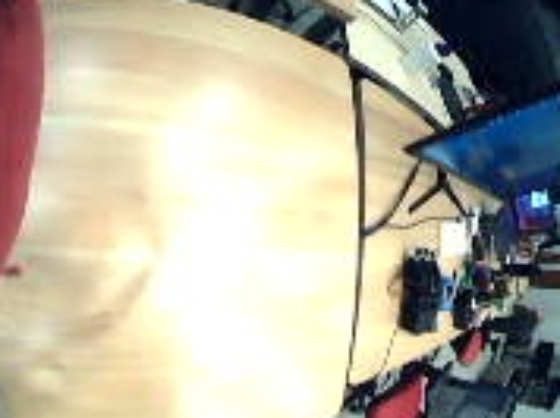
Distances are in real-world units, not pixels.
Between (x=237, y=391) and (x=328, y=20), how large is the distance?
1.146 metres

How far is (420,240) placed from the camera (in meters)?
0.600

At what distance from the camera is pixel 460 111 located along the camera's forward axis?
83.5 centimetres

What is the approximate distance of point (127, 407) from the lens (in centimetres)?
20.4

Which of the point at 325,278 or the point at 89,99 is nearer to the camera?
the point at 89,99

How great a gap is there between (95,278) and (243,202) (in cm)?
21.0

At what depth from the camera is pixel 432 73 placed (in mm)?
814

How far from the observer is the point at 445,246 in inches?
26.35

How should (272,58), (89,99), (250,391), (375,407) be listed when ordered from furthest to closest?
(375,407) > (272,58) > (250,391) > (89,99)

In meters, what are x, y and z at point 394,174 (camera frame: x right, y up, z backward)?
(0.290, 0.090, -0.568)

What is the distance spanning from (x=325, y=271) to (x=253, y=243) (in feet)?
0.442

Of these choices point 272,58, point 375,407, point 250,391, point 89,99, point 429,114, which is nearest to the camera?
point 89,99

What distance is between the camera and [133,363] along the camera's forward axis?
22.3 centimetres

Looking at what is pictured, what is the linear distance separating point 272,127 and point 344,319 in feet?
1.125

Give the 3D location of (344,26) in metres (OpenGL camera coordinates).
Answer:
(0.192, 0.530, -0.579)

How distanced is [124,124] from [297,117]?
261mm

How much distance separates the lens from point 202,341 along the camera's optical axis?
26.9 cm

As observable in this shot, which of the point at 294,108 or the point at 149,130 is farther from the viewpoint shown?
the point at 294,108

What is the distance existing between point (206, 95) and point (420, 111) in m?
0.733

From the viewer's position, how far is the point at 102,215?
233mm

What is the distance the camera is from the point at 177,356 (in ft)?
0.823

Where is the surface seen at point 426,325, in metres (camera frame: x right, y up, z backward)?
(0.377, -0.286, -0.503)

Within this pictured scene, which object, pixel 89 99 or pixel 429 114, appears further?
pixel 429 114
